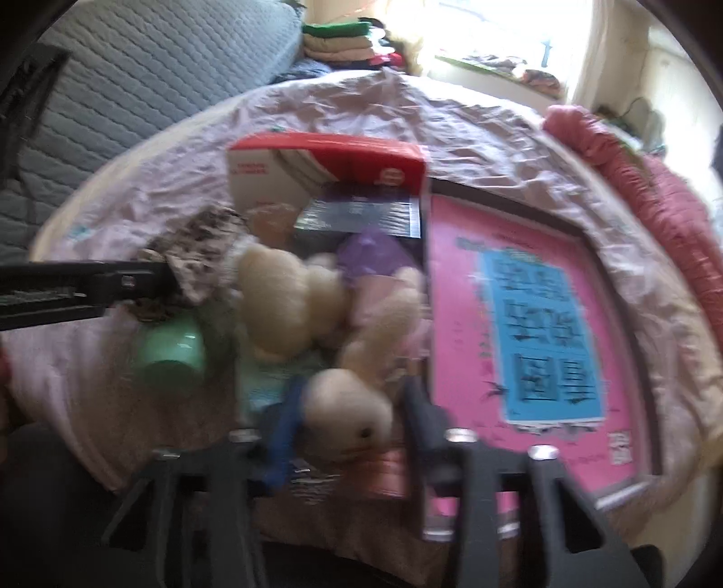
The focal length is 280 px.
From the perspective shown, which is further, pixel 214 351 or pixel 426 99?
pixel 426 99

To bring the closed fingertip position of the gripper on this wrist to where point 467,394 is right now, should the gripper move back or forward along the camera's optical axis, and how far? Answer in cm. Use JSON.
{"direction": "forward", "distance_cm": 2.8}

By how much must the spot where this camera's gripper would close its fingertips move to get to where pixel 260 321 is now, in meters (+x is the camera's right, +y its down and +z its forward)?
(-0.047, -0.031, 0.001)

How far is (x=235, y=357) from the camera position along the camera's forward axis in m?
0.156

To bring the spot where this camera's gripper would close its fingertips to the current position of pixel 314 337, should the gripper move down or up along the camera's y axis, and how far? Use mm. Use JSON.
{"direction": "up", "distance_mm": 22}

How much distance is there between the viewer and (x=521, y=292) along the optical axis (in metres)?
0.213

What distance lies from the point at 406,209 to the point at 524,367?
13.8 centimetres

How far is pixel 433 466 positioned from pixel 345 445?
0.131 ft

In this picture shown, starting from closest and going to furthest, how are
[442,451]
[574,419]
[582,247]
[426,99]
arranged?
[442,451] → [574,419] → [582,247] → [426,99]

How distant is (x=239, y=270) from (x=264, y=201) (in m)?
0.120

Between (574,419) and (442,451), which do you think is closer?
(442,451)

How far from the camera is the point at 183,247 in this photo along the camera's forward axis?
0.415ft

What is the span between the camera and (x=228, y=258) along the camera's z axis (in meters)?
0.144

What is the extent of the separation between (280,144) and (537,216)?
0.289 metres

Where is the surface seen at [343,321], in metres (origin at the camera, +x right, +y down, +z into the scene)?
(-0.006, 0.006, 0.140)

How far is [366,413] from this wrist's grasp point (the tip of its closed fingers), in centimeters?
2.9

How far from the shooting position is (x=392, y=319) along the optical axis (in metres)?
0.112

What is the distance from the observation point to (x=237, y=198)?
8.99 inches

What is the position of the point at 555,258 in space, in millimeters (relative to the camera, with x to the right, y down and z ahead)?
(220, -56, 249)

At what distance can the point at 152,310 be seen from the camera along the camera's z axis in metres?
0.120

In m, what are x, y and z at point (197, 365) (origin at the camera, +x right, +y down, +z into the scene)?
(-0.083, 0.029, 0.127)

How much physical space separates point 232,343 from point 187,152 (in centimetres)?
42.2

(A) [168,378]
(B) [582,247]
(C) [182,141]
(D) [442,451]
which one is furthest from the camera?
(C) [182,141]

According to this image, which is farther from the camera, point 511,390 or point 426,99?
point 426,99

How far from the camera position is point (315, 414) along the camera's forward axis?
0.096 meters

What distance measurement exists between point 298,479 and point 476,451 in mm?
73

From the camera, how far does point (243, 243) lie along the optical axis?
15.9 cm
